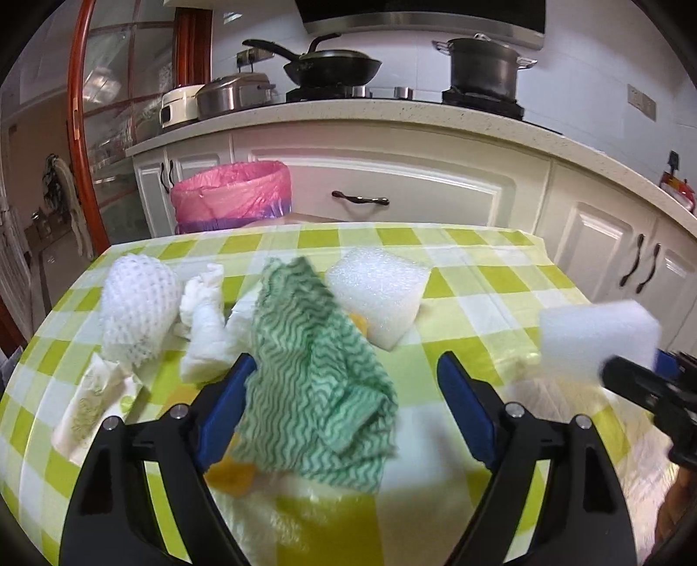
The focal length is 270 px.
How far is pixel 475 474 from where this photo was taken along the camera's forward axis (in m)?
0.121

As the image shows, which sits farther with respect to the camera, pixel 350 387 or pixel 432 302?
pixel 432 302

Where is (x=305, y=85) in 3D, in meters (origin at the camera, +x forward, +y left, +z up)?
(0.634, 0.126, 0.602)

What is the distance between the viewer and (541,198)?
377 millimetres

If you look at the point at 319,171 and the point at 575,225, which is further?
the point at 319,171

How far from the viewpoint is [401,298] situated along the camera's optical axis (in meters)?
0.189

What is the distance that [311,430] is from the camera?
114 mm

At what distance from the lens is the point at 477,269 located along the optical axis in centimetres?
30.8

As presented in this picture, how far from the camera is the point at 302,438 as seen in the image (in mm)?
112

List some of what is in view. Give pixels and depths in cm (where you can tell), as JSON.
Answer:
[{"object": "pink-lined bin", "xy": [231, 200], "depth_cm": 39.4}, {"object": "checked table", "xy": [479, 277], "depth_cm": 29.3}, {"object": "paper wrapper", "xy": [96, 399]}, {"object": "green wavy cloth", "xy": [322, 392], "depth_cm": 12.2}, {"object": "foam net", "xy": [140, 313]}, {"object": "white foam block", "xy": [374, 290], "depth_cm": 19.3}]

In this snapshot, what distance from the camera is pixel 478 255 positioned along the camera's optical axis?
33.6 cm

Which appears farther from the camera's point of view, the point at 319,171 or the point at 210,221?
the point at 319,171

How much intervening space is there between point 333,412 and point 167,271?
17.4 centimetres

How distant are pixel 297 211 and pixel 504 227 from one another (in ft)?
1.537

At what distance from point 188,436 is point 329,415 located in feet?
0.231

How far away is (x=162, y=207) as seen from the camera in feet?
2.939

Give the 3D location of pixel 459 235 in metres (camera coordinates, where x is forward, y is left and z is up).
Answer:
(0.384, -0.172, 0.078)

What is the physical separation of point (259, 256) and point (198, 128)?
568 millimetres
